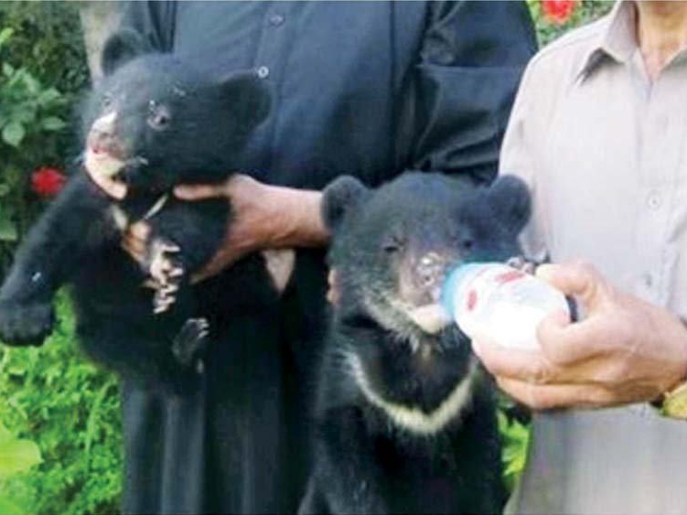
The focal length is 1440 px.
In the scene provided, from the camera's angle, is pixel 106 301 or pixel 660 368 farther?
pixel 106 301

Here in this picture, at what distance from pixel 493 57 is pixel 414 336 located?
24cm

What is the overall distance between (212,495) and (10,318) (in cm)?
24

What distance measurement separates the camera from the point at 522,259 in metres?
0.97

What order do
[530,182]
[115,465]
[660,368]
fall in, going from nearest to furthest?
[660,368]
[530,182]
[115,465]

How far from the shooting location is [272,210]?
3.75 feet

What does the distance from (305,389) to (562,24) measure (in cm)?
38

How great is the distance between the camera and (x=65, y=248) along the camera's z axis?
119cm

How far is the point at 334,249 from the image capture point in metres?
1.09

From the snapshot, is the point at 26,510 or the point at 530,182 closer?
the point at 530,182

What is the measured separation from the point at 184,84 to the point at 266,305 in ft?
0.65

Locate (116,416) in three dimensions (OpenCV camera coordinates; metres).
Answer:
(-0.20, 0.14, 1.24)

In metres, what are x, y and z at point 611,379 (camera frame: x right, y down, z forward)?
(0.16, 0.07, 0.84)

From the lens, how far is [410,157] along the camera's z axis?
3.69 ft

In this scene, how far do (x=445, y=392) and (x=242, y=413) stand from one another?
0.20m

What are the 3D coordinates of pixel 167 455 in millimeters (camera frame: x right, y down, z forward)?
(-151, 170, 1237)

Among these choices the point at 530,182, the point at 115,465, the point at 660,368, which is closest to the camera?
the point at 660,368

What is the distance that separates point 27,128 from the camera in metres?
1.24

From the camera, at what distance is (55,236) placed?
1.19 m

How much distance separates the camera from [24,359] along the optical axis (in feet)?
3.97

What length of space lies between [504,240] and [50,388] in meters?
0.44

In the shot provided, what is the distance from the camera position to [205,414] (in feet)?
4.08

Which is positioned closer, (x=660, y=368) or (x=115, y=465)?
(x=660, y=368)
